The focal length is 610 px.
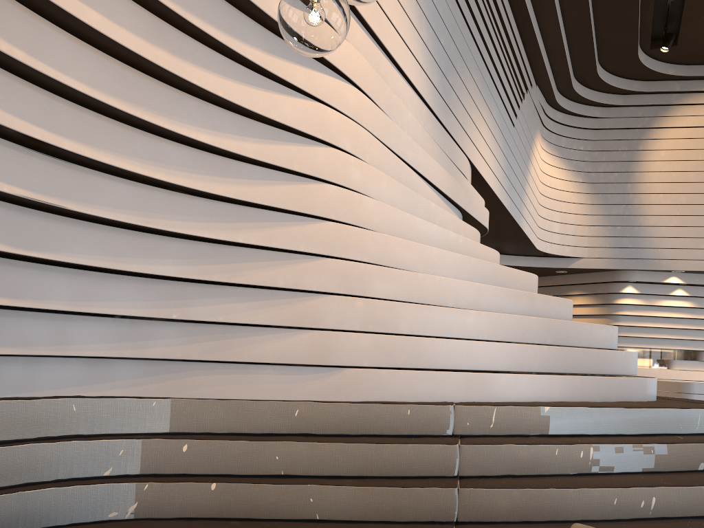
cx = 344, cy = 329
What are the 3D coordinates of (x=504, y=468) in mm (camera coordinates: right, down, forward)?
(812, 708, 3089)

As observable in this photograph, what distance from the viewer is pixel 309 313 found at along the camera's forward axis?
2957 mm

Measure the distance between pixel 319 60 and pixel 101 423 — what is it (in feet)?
6.38

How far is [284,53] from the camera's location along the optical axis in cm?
267

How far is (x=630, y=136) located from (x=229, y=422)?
961cm

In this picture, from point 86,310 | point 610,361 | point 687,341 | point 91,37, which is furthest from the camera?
point 687,341

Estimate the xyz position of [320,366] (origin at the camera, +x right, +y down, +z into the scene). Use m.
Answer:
(-0.13, 0.20, 3.18)

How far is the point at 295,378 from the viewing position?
2.96m

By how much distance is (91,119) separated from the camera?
216cm

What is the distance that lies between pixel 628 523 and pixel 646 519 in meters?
0.17

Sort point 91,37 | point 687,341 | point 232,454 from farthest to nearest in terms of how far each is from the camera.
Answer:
point 687,341, point 232,454, point 91,37

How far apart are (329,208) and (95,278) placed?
1134 mm

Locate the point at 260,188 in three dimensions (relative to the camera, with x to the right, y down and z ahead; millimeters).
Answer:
(-383, -636, 2737)

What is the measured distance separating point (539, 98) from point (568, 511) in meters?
7.78

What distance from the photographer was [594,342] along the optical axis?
4244mm

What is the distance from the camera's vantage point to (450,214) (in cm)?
424

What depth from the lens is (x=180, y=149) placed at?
248 centimetres

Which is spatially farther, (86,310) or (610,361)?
(610,361)

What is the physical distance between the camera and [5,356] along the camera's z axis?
239 centimetres

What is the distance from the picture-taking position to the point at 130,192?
2.40 m

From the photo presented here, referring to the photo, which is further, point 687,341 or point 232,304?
point 687,341

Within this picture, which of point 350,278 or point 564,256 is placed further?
point 564,256

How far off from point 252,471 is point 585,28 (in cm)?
792
